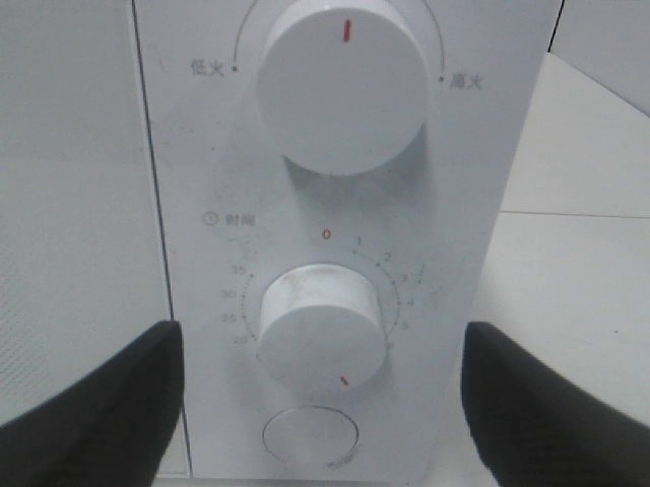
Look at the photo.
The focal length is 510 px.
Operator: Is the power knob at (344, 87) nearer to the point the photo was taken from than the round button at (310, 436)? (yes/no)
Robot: Yes
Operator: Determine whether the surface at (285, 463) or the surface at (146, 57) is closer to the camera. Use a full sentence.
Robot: Between the surface at (285, 463) and the surface at (146, 57), the one closer to the camera is the surface at (146, 57).
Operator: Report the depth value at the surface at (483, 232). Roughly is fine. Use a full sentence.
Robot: From the viewpoint of this photo, the surface at (483, 232) is 14 centimeters away.
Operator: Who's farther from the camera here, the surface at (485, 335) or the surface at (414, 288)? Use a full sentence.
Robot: For the surface at (485, 335) versus the surface at (414, 288), the deeper object is the surface at (414, 288).
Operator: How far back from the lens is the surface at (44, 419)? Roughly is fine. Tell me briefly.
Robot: The depth of the surface at (44, 419) is 7 centimeters.
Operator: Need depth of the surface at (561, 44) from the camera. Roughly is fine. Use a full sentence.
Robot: The surface at (561, 44) lies at roughly 90 centimeters from the camera.
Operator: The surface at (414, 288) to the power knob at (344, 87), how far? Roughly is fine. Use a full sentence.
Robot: Measured point to point, the surface at (414, 288) and the power knob at (344, 87) are 7 centimeters apart.
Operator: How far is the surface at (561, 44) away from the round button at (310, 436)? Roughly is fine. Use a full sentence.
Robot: Measured point to point, the surface at (561, 44) and the round button at (310, 436) are 91 centimeters apart.
